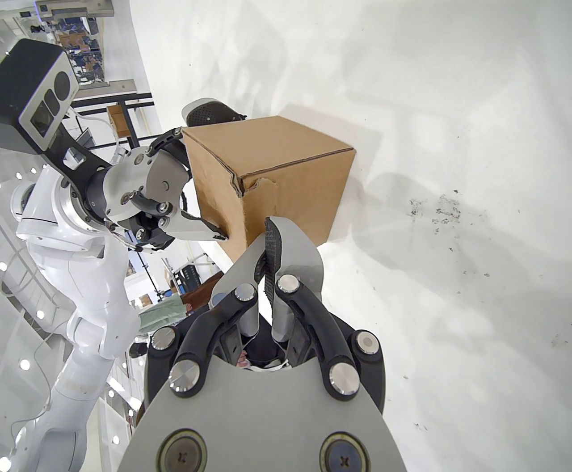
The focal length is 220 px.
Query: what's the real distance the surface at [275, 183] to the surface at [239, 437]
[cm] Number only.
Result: 9.8
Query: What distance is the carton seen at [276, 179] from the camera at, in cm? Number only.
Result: 11.2
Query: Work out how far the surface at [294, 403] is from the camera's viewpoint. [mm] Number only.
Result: 52
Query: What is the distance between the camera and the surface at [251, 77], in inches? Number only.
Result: 7.2
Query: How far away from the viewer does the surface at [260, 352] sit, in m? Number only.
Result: 1.027
